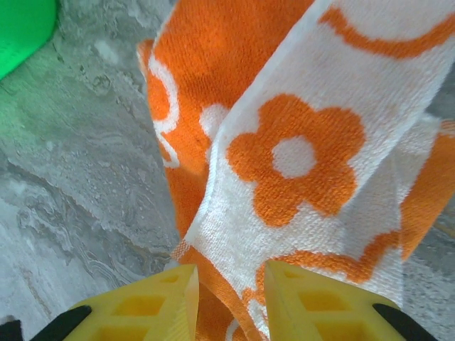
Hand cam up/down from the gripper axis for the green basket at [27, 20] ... Up.
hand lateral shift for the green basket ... Left by 16.5cm.
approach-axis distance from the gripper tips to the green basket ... 18.7cm.
